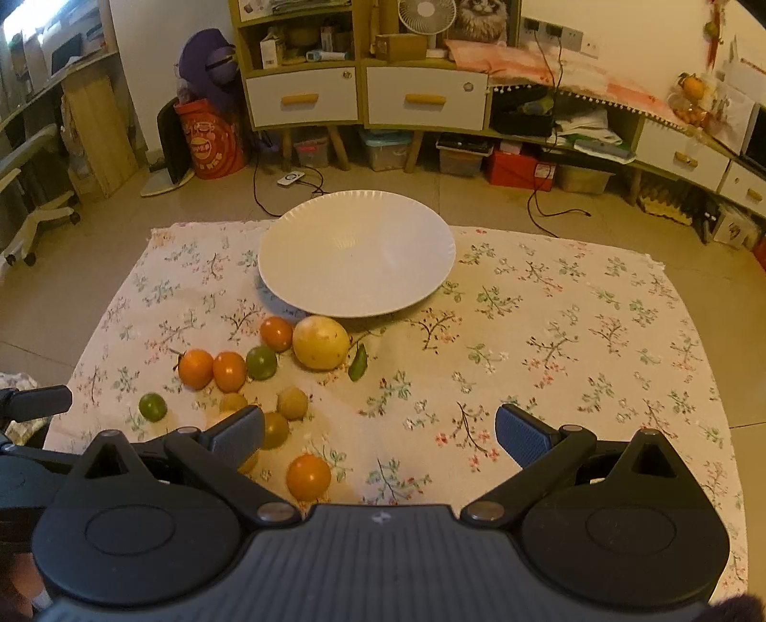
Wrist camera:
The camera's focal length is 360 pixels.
Could you estimate how far the yellow fruit @ (320, 339) is from the camera? In cm, please.
Answer:
29.8
Which sits further from the lens, the white plate or the glossy orange tomato @ (309, 476)?
Answer:
white plate
8 centimeters of clearance, enough for the yellow fruit @ (320, 339)?
Answer:
Yep
How far is the white plate @ (352, 253) located from the yellow fruit @ (320, 339)? In cm, please.
Answer:
14.9
